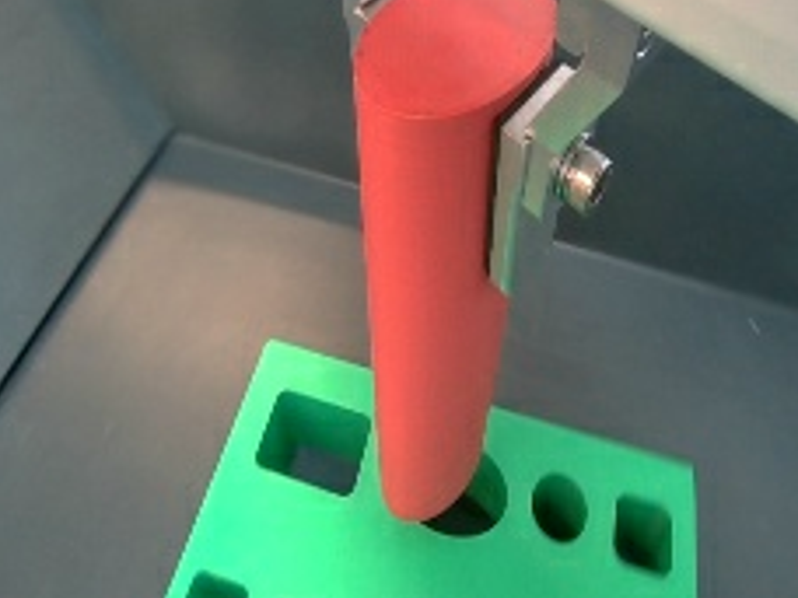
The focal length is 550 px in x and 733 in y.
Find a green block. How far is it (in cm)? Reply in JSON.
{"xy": [579, 592], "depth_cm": 24.4}
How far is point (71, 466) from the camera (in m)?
0.322
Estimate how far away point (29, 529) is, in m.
0.305
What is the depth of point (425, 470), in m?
0.183
